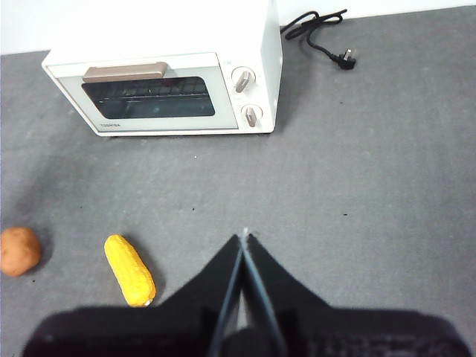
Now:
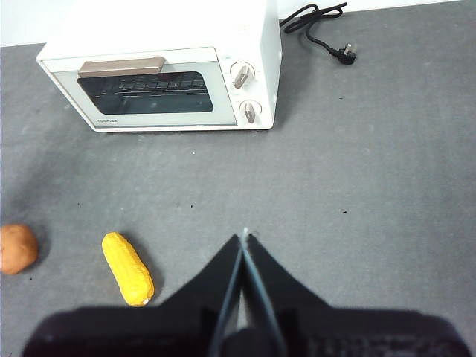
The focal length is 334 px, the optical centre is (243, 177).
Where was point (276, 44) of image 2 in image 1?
[277, 50]
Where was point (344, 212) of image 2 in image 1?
[345, 214]
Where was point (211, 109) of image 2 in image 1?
[213, 114]
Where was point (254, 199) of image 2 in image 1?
[255, 202]
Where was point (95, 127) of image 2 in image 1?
[98, 131]
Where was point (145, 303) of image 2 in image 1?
[147, 304]
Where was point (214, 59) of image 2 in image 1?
[216, 64]
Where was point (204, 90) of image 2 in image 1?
[205, 95]
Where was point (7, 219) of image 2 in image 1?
[11, 222]
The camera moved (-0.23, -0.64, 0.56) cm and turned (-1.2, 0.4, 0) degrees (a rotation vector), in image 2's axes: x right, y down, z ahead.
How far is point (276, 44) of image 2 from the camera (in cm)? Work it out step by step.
In image 1: (277, 50)
Lens distortion: small
Corrected for the turn = (277, 50) rotated by (1.2, -0.4, 0) degrees = (275, 42)
Shift in y = 42 - 44 = -2 px, too small to triangulate
Depth by eye ≈ 61.1 cm
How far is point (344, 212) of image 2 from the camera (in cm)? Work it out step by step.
In image 1: (345, 214)
Lens distortion: small
Corrected for the turn = (345, 214) rotated by (1.2, -0.4, 0) degrees = (342, 207)
Shift in y = 207 - 212 = -5 px, too small to triangulate
Depth by eye ≈ 51.2 cm
